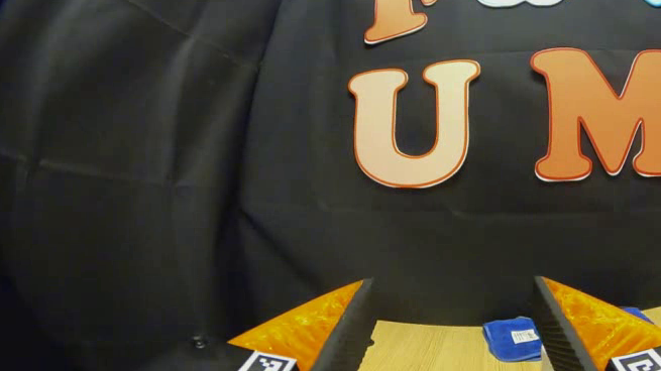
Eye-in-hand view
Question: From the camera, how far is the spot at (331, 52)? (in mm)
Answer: 885

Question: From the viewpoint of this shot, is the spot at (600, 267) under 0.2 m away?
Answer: no

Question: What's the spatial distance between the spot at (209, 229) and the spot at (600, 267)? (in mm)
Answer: 913

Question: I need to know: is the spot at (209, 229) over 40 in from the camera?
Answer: no

